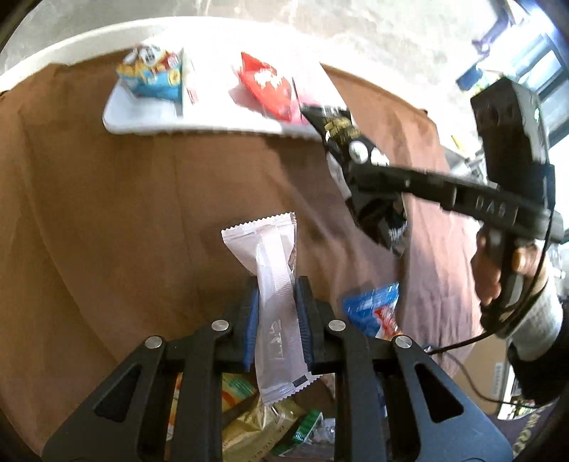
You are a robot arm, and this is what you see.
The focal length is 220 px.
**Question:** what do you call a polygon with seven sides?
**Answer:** a heptagon

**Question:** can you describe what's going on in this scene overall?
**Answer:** two black robot grippers are working over a brown table with snack packets on it. the one on the right is holding a dark wrapped packet near a white tray, while the one at the bottom is over a white packet. more colorful packets lie near the bottom, and a person's hand is visible at the right by the other gripper.

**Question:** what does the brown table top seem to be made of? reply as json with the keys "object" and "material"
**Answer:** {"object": "table top", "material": "wood"}

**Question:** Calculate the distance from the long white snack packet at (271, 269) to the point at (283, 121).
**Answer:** About 19.4 centimeters

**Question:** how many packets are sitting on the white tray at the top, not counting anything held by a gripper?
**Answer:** there are two packets on the white tray.

